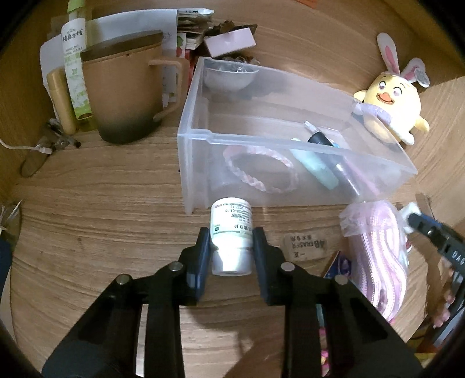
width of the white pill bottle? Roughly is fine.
26 mm
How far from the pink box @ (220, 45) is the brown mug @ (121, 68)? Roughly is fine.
166 mm
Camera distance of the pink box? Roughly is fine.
202 mm
